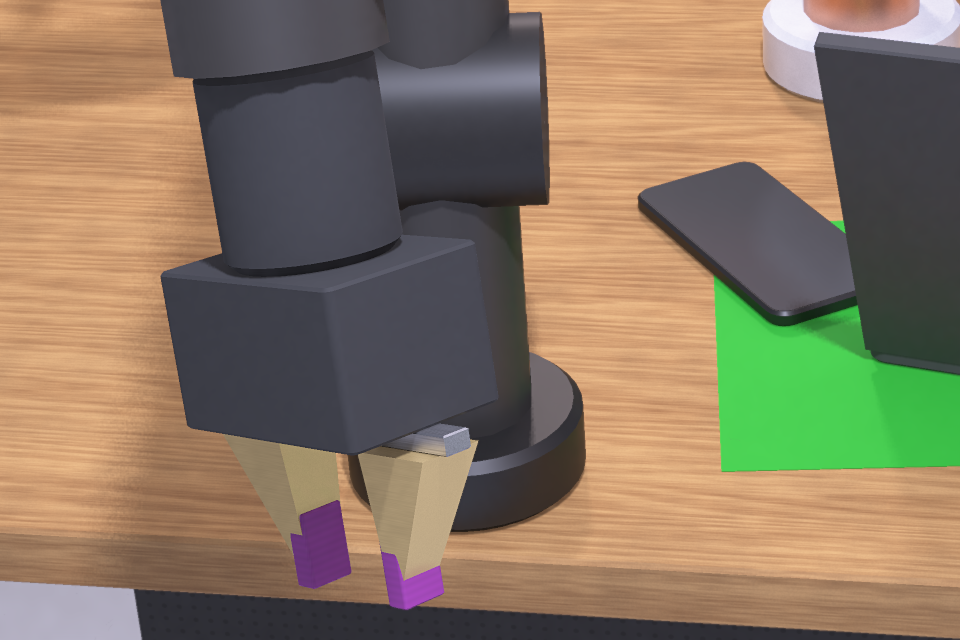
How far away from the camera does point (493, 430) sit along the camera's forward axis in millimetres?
1150

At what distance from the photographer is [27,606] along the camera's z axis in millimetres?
2589

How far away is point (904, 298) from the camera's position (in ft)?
3.931

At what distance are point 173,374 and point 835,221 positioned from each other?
1.112 feet

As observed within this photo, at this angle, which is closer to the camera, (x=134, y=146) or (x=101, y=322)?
(x=101, y=322)

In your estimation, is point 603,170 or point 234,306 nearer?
point 234,306

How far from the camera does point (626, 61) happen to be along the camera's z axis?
153.2 cm

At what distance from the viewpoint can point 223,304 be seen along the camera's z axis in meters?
0.751

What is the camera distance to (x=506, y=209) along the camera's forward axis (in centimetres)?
110.7

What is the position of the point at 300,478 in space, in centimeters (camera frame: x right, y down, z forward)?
(-5.2, 4.6, 78.5)

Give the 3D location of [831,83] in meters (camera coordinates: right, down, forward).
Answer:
(0.141, -0.095, 1.097)

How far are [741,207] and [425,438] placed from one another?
645mm

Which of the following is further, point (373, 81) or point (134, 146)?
point (134, 146)

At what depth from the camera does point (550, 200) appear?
139.8 cm

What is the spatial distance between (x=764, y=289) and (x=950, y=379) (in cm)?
10.7

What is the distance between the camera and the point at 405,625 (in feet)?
7.594

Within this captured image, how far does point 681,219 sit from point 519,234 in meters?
0.246

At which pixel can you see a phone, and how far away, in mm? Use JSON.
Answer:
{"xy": [757, 241], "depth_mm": 1330}
